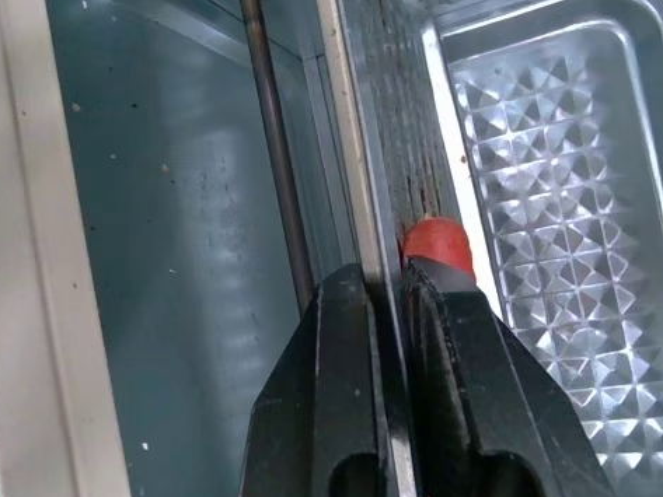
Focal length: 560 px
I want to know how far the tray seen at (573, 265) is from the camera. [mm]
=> 279
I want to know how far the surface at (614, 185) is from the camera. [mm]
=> 272
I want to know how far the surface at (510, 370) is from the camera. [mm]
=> 66
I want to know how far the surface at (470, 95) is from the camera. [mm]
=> 286
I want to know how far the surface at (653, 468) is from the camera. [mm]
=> 270
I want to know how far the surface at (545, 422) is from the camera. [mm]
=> 62
